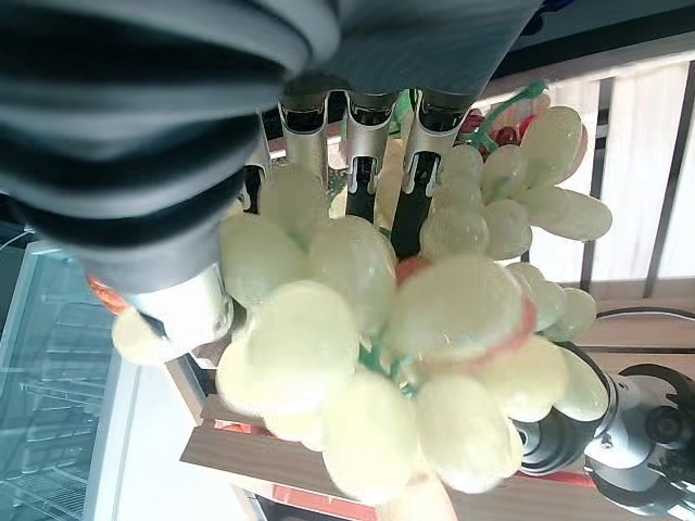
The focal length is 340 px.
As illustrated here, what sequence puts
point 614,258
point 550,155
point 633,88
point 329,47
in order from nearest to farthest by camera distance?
point 329,47 < point 550,155 < point 633,88 < point 614,258

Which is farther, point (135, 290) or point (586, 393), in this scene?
point (586, 393)

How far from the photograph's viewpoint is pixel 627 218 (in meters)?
0.441

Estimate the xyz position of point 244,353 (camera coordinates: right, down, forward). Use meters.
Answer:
(-0.023, 0.021, 0.093)

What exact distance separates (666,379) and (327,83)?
0.323 meters

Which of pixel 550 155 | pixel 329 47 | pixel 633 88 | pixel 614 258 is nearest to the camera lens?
pixel 329 47

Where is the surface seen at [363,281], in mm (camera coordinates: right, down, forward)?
(8, 1, 87)

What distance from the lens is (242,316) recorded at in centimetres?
9.2

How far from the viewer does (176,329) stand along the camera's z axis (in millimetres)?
89

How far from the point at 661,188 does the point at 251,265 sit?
531 millimetres

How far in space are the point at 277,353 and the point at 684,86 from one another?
0.489 m

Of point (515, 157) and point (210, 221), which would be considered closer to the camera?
point (210, 221)

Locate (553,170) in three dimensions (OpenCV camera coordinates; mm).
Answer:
(88, -42, 137)

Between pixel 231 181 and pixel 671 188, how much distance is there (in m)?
0.546

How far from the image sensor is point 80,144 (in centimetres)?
4.6

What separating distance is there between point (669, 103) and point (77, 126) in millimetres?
512

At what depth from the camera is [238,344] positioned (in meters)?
0.095

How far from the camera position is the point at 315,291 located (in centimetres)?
8.8

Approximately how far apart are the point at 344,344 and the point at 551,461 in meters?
0.204

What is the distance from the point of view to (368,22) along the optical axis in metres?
0.057

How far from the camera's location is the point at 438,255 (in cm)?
11.4

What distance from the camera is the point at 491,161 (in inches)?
5.65

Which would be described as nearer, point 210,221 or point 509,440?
point 210,221
